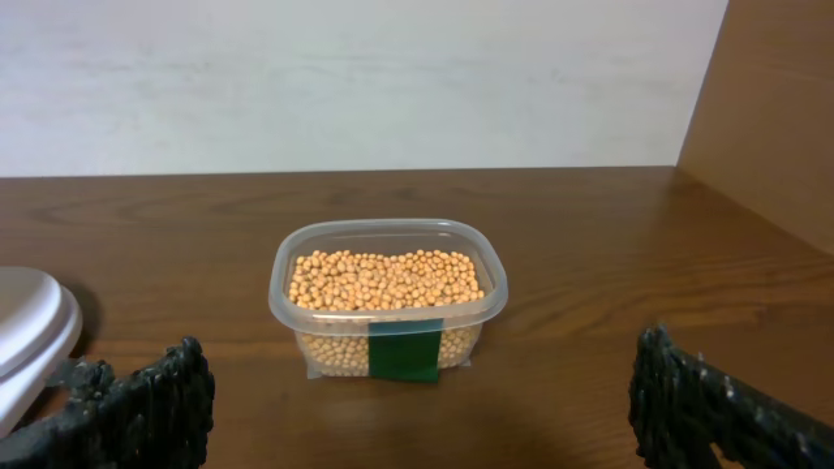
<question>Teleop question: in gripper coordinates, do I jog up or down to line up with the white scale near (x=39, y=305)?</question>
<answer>Down</answer>
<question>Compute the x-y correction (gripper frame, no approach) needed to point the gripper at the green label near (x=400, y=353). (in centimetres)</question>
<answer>Left by 0.9 centimetres, down by 11.7 centimetres</answer>
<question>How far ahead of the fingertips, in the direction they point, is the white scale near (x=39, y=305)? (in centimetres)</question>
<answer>About 17.3 centimetres</answer>
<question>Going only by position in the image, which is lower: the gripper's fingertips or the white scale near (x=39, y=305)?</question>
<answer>The gripper's fingertips</answer>
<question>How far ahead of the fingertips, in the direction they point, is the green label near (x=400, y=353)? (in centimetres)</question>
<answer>About 14.8 centimetres</answer>
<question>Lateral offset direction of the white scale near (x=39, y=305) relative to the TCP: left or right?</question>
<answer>Left</answer>
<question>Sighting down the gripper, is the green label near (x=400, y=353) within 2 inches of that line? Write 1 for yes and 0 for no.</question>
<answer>0</answer>
